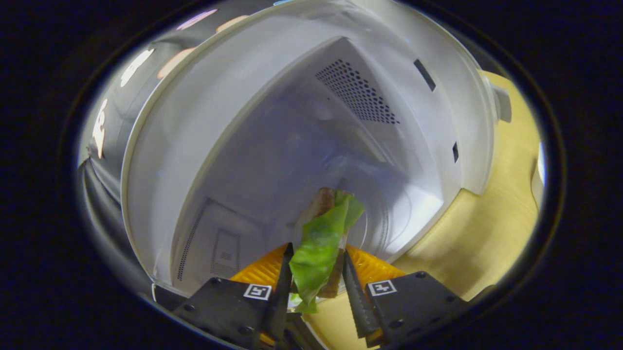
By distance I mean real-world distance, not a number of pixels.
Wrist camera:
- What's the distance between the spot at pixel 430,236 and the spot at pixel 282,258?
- about 17.8 centimeters
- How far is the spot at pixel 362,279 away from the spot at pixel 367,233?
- about 10.0 centimeters
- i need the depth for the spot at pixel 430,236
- about 14.2 centimeters
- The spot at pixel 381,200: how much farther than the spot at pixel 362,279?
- about 10.9 centimeters
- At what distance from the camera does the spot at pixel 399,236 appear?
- about 13.7 centimeters
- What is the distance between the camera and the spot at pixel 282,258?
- about 10.4 centimeters
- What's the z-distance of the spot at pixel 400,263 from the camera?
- about 14.7 centimeters
